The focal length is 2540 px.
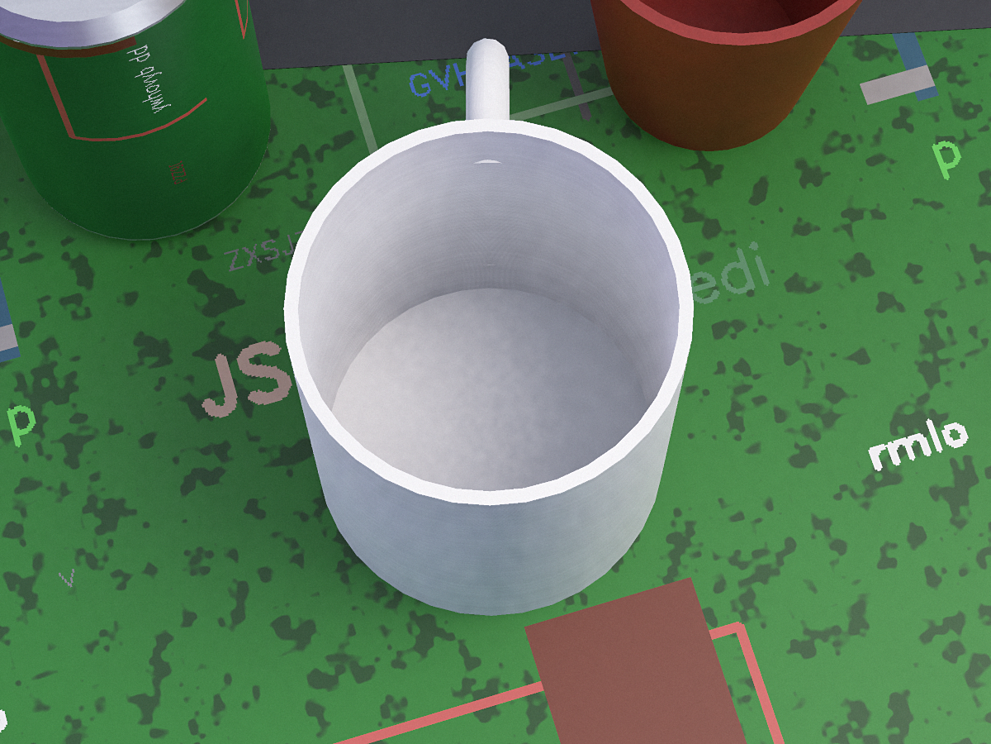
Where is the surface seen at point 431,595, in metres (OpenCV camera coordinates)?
(-0.015, 0.054, 0.614)

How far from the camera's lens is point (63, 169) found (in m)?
0.613

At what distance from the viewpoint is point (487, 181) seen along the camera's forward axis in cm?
58.0

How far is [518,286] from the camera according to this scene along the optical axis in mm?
644

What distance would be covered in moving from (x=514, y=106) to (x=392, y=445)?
3.90 inches

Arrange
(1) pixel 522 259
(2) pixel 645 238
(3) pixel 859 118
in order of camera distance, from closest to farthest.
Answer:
(2) pixel 645 238 < (1) pixel 522 259 < (3) pixel 859 118

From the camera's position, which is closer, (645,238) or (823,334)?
(645,238)

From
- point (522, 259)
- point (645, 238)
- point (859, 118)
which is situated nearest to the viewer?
point (645, 238)

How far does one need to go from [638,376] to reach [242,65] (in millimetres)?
125

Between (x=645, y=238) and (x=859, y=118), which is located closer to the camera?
(x=645, y=238)

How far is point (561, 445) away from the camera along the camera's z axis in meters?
0.634

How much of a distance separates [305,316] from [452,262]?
0.255ft

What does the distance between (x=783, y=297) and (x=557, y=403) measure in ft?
0.215

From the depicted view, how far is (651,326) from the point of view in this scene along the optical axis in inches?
23.46

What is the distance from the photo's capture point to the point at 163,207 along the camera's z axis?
63.2 cm

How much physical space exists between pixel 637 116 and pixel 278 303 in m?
0.105

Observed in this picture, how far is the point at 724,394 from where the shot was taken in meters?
0.642

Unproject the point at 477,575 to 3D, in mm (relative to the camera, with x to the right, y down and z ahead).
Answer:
(-4, 47, 586)

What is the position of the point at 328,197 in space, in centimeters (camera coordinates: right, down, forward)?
(-3.6, -3.8, 54.8)

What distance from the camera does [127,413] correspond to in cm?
64.1

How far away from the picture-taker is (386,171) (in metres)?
0.556

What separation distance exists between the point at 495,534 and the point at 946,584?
0.137 metres

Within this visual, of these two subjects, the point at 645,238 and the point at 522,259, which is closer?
the point at 645,238
